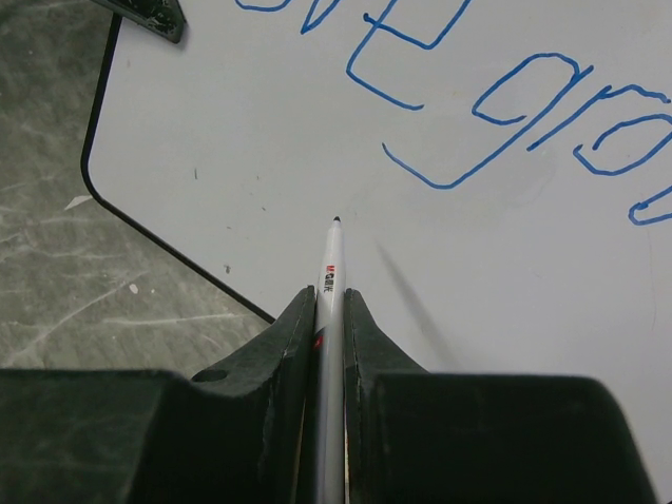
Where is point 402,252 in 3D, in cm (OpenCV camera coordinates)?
(3.6, 0.0, 22.6)

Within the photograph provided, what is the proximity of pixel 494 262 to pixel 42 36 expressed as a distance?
0.417m

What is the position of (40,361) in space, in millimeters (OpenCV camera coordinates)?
(-219, 81, 311)

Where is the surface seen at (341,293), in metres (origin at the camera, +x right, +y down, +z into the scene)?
(0.002, 0.014, 0.142)

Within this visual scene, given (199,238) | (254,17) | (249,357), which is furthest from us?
(199,238)

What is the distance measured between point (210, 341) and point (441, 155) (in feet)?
0.673

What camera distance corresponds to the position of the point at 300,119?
222mm

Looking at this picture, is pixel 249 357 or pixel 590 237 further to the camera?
pixel 590 237

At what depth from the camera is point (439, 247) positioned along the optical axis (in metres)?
0.220

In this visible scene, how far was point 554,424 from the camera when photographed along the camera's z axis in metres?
0.033

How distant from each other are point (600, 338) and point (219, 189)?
0.224 metres

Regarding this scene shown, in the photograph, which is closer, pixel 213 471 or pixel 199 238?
pixel 213 471

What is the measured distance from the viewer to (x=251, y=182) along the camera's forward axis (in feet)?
0.787

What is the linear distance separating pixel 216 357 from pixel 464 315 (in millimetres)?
176

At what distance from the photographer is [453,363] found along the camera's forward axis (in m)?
0.236

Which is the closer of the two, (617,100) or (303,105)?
(617,100)

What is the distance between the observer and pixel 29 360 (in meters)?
0.312

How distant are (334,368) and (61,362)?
0.940 feet

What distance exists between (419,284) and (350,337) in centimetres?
13.4

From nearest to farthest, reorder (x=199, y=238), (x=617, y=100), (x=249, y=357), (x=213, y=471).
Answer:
(x=213, y=471) < (x=249, y=357) < (x=617, y=100) < (x=199, y=238)

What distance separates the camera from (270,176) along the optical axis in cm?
23.6

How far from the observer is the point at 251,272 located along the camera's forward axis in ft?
0.840

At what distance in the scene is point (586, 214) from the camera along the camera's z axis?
196mm
